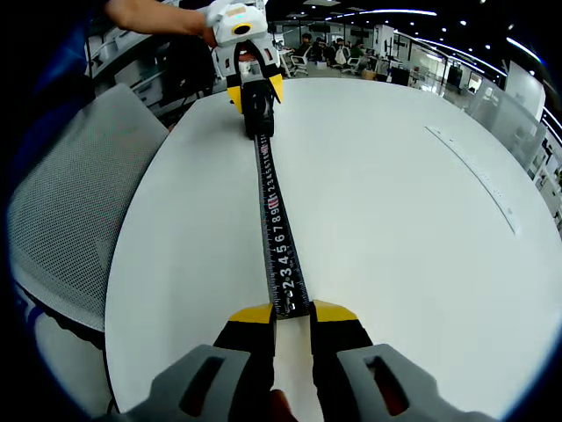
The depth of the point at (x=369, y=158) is 22.5 cm.
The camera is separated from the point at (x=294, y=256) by 13.3 cm.
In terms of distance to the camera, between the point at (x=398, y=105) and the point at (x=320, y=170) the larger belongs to the point at (x=398, y=105).
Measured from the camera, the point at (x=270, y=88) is 24.1 cm away.
